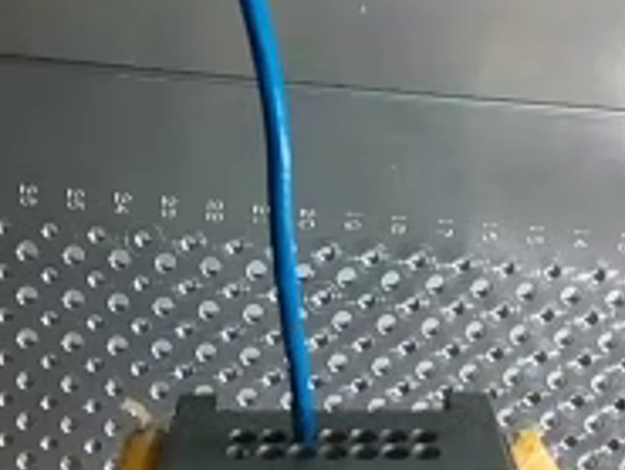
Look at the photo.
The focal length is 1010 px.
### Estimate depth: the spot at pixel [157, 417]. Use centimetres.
It's roughly 46.2 centimetres from the lens.

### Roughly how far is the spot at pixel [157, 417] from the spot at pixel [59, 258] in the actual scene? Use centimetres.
Around 8.5 centimetres.

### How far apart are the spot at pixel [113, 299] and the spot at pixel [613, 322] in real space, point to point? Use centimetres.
My estimate is 22.3 centimetres.

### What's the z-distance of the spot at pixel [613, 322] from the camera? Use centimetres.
45.2 centimetres from the camera.

